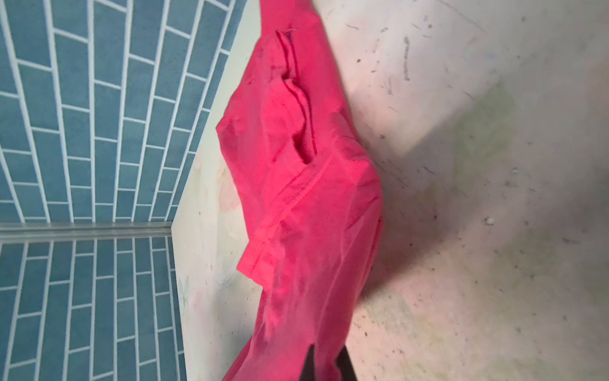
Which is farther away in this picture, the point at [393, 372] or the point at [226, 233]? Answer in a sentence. The point at [226, 233] is deeper.
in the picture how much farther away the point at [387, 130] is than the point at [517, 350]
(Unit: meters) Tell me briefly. Something like 0.071 meters.
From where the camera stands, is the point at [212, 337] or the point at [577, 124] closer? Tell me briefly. Looks like the point at [577, 124].
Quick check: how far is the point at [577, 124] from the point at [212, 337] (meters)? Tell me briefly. Straight line: 0.527 meters.
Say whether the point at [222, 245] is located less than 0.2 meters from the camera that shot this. no
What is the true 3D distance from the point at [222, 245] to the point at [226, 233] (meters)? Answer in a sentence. I get 0.024 meters.
